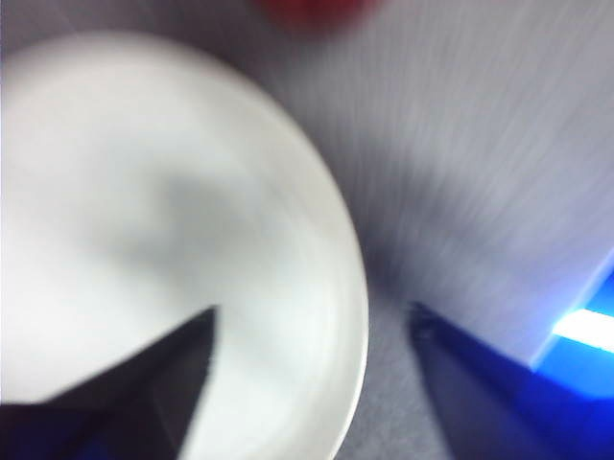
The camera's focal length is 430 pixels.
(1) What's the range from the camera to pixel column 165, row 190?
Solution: 196 millimetres.
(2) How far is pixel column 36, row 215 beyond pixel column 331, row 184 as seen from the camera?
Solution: 30 millimetres.
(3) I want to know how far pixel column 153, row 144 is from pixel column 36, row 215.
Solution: 66 millimetres.
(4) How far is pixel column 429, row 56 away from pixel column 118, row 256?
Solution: 161 millimetres.
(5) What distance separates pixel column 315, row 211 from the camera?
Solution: 181 millimetres.
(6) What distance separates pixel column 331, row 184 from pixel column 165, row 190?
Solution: 76 millimetres.
